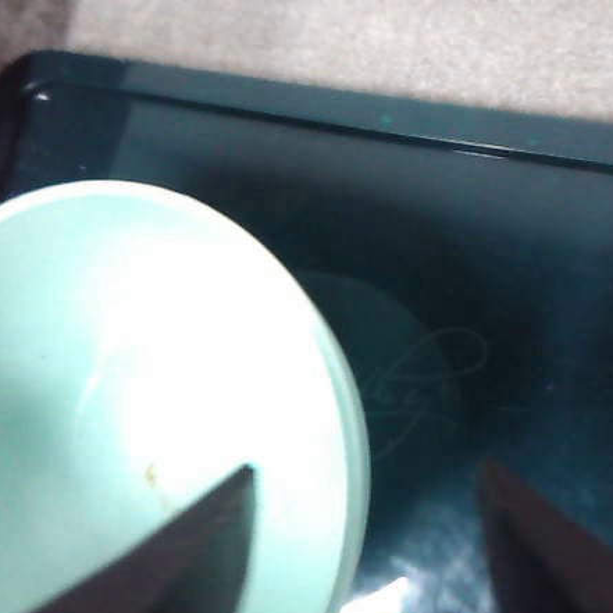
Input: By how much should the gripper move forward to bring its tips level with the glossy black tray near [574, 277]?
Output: About 4.4 centimeters along the axis.
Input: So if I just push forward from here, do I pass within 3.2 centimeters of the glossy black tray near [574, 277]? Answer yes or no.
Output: no
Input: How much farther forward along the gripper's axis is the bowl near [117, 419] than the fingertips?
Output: 4.9 centimeters in the pointing direction.
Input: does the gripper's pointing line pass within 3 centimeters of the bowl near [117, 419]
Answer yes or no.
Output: no
